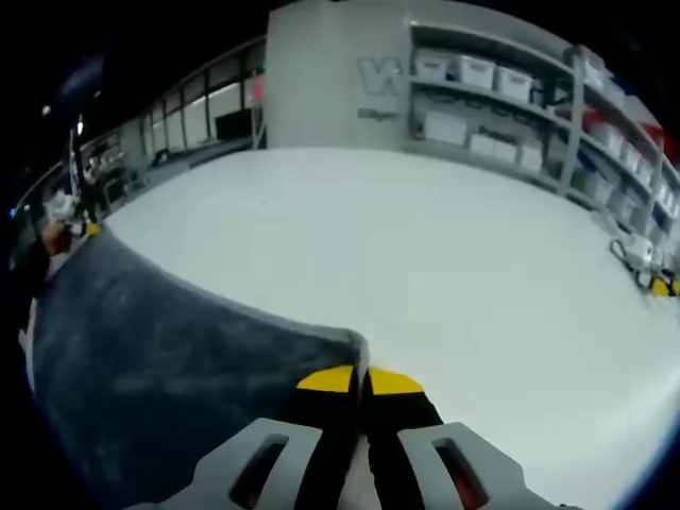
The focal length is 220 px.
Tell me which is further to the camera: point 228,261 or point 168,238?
point 168,238

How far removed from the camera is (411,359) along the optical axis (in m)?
0.12

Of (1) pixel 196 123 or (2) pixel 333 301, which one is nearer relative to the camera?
(2) pixel 333 301

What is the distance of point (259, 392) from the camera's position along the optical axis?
0.10 m

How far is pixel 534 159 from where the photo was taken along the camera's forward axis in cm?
140.5

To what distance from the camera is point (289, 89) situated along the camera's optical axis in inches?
77.58

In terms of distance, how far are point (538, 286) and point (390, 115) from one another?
2409mm

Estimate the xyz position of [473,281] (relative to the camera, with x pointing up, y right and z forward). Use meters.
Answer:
(-0.013, 0.103, 0.176)

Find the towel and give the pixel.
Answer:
(159, 361)

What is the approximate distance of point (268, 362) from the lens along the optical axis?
11.4 cm

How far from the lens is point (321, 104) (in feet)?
6.73

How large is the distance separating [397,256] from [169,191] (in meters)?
0.65

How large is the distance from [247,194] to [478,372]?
40.0cm

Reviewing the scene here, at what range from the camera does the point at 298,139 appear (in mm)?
2369

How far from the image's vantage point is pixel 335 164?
0.51m

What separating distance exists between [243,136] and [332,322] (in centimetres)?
287.5

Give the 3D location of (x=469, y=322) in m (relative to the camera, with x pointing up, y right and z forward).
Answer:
(-0.040, 0.080, 0.141)

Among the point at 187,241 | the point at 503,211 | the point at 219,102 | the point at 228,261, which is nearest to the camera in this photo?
the point at 228,261
